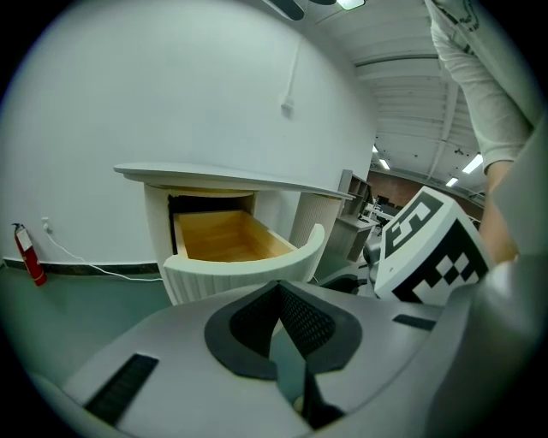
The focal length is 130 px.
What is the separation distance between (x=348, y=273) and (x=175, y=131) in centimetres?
89.9

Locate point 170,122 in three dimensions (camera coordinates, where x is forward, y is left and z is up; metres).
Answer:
(0.477, 0.549, 0.508)

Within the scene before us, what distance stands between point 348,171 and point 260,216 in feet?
3.827

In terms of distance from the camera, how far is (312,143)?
1.016 meters

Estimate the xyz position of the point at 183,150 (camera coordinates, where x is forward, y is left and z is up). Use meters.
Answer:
(0.575, 0.500, 0.377)

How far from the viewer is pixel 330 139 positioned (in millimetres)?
1116

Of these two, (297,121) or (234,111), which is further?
(297,121)

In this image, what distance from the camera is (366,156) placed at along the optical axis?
5.448 feet

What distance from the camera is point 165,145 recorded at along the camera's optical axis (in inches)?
20.17

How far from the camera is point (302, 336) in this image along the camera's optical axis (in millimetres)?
66

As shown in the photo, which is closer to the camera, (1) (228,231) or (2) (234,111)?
(1) (228,231)

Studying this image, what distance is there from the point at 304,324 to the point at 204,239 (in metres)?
0.389

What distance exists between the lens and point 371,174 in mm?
4858

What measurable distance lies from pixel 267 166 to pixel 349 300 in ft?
3.075

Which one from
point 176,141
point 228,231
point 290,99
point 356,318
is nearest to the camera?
point 356,318

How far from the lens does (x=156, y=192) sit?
0.765ft

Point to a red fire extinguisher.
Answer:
(27, 255)

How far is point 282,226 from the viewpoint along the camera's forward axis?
1.167m
